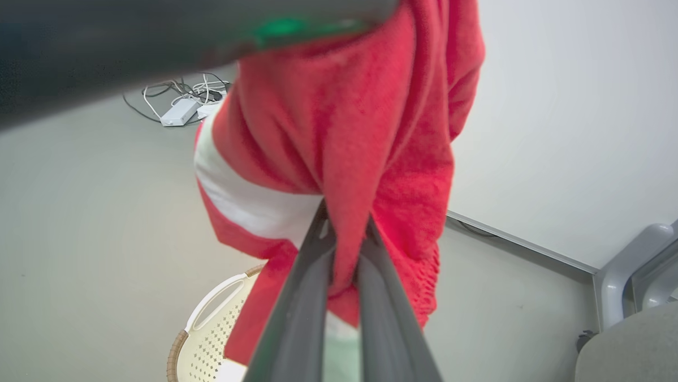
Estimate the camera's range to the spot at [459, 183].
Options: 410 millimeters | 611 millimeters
611 millimeters
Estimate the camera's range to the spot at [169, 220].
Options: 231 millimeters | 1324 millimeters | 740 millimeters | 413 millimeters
740 millimeters
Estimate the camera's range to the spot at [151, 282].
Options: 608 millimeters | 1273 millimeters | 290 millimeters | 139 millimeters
608 millimeters
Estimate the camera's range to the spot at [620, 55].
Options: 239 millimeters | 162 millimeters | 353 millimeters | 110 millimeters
353 millimeters
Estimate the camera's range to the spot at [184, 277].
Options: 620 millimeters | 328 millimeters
620 millimeters
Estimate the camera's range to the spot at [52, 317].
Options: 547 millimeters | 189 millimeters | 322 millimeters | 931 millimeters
547 millimeters
